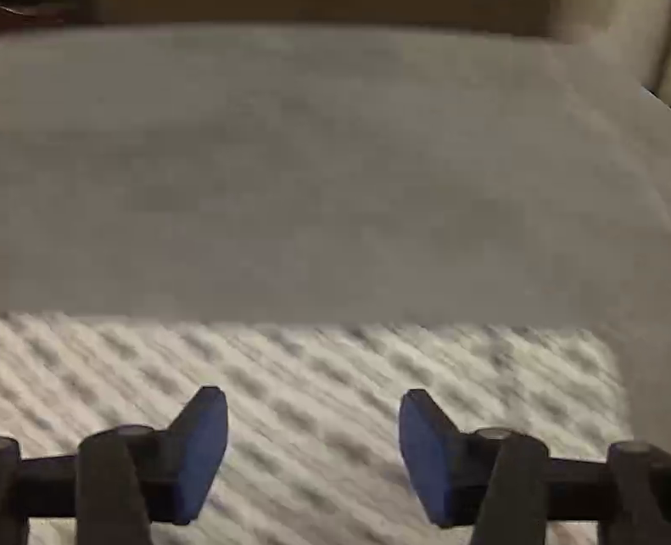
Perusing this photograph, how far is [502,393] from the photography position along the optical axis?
0.222 meters

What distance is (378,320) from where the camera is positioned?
24.7cm

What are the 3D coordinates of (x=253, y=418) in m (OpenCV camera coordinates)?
(-0.027, 0.048, 0.203)

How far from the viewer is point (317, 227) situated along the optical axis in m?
0.291

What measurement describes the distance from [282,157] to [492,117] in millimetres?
157

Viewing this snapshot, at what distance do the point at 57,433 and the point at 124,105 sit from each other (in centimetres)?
24.0

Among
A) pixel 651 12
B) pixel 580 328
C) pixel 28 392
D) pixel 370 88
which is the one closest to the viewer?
pixel 28 392

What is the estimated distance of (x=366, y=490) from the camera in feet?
0.608

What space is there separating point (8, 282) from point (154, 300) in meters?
0.065

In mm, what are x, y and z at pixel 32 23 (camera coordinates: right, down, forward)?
(-746, -618, 1371)

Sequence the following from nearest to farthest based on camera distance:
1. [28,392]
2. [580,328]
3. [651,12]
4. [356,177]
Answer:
[28,392] → [580,328] → [356,177] → [651,12]

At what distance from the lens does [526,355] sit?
0.783 ft

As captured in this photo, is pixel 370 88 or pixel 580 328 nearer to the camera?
pixel 580 328

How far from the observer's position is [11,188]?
0.290 m

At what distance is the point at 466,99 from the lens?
42.8 centimetres

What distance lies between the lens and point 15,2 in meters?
1.407

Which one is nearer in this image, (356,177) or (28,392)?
(28,392)

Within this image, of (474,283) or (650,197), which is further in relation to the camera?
(650,197)

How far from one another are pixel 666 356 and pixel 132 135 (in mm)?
293

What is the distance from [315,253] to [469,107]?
20.2cm

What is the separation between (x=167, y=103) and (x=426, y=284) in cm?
20.8

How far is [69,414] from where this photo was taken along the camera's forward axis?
193mm

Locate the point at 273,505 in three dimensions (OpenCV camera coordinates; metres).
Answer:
(-0.018, 0.068, 0.178)
